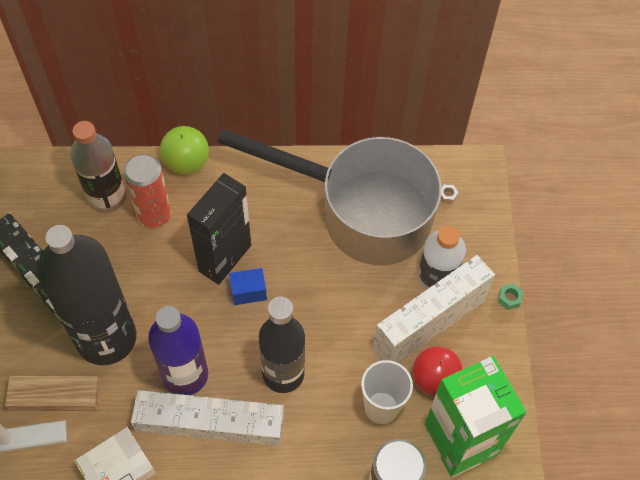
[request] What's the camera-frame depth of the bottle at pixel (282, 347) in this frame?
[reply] approx. 1.24 m
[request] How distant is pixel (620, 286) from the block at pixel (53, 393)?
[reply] approx. 1.29 m
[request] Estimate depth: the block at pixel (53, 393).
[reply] approx. 1.35 m
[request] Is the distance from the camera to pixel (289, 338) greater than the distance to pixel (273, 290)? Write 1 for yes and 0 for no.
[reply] 0
